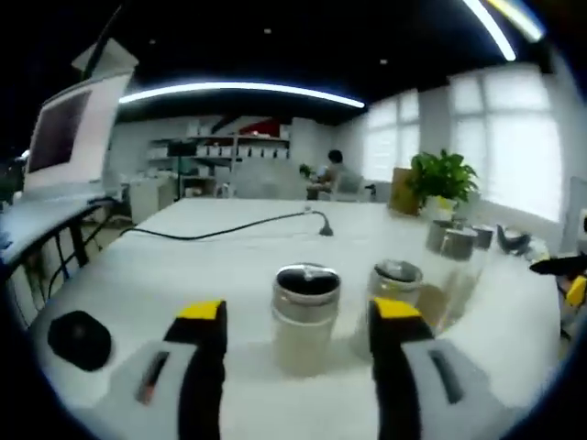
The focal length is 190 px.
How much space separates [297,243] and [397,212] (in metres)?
0.771

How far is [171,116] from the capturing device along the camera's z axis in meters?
3.762

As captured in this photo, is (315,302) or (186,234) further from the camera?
(186,234)

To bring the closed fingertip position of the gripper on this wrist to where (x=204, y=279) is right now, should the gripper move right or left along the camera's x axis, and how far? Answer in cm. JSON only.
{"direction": "left", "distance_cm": 13.5}

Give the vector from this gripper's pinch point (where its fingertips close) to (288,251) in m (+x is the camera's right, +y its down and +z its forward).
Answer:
(-0.018, 0.017, 0.250)

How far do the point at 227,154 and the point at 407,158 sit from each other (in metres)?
4.117

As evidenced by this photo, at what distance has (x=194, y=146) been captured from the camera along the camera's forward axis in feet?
10.109

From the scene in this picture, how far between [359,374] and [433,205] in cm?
83.5

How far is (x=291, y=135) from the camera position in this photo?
483.8 centimetres

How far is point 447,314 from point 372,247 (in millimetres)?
290

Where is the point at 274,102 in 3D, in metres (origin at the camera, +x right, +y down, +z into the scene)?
(-0.659, -3.149, 4.532)

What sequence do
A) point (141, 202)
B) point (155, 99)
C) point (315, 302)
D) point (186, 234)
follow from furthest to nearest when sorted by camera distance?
point (155, 99)
point (141, 202)
point (186, 234)
point (315, 302)

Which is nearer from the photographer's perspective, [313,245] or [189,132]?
[313,245]

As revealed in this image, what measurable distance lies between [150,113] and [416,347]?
6038 mm

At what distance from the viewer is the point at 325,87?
11.100ft

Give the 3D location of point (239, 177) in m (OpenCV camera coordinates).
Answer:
(-0.453, -0.308, 1.402)

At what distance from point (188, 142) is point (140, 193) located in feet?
4.355

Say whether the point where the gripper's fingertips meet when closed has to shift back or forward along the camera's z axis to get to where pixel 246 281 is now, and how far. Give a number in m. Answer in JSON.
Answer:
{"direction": "forward", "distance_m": 0.131}

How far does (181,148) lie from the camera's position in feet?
9.617

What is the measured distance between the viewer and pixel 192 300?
0.635 ft

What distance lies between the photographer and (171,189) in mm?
3247

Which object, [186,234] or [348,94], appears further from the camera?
[348,94]

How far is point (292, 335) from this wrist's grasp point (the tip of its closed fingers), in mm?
32

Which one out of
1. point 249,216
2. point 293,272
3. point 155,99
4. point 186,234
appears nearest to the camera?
point 293,272

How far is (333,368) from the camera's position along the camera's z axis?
12.5cm

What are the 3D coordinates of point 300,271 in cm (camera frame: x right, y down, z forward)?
(0.1, 3.4, 11.8)

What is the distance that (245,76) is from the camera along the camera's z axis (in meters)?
2.902
